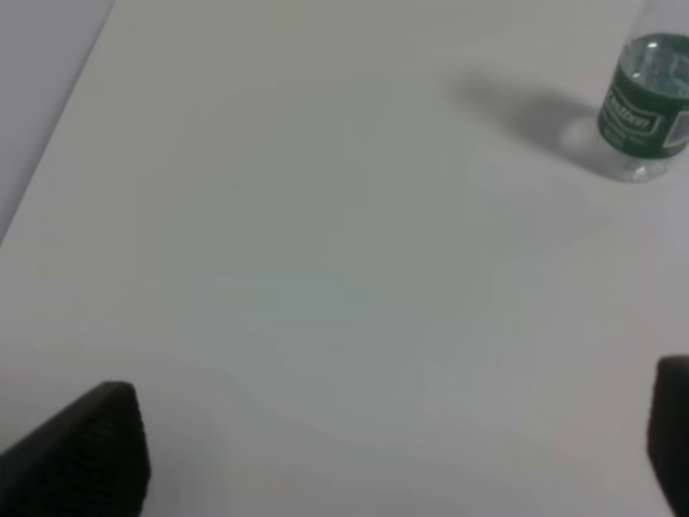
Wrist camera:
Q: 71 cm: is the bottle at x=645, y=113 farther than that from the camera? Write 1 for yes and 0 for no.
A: 0
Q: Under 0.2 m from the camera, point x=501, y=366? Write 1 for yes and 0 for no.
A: 0
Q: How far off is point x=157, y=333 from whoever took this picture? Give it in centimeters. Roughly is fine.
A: 38
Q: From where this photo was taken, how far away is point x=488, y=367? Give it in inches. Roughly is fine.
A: 14
